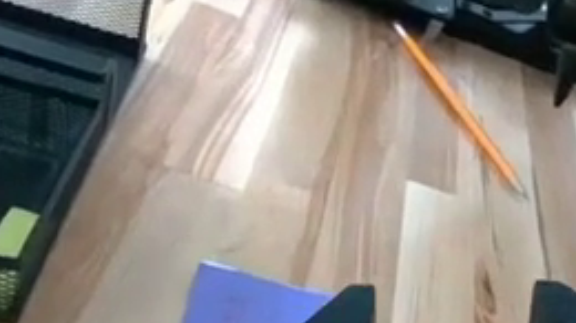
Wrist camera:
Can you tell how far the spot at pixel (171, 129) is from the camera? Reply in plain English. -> Approximately 16.2 inches.
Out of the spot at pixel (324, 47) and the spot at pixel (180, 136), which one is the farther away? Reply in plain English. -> The spot at pixel (324, 47) lies farther out.
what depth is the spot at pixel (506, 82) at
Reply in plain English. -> The depth is 22.1 inches.
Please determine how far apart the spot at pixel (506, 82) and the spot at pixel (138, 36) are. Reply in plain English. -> I get 11.3 inches.
